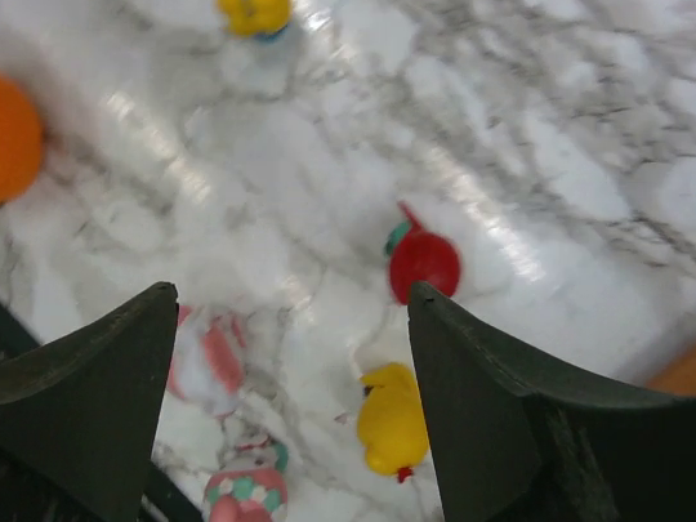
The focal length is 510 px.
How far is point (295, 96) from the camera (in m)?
0.261
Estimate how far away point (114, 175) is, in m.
0.276
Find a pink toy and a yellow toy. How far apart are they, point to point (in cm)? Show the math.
Pink toy: pixel (206, 377), depth ≈ 23.2 cm
Yellow toy: pixel (392, 435), depth ≈ 23.6 cm
Difference in the image plane ≈ 9.0 cm
Depth difference = 23.6 - 23.2 = 0.4 cm
Total distance = √(difference in the image plane² + depth difference²) = √(9.0² + 0.4²) = 9.0 cm
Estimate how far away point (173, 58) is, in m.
0.262
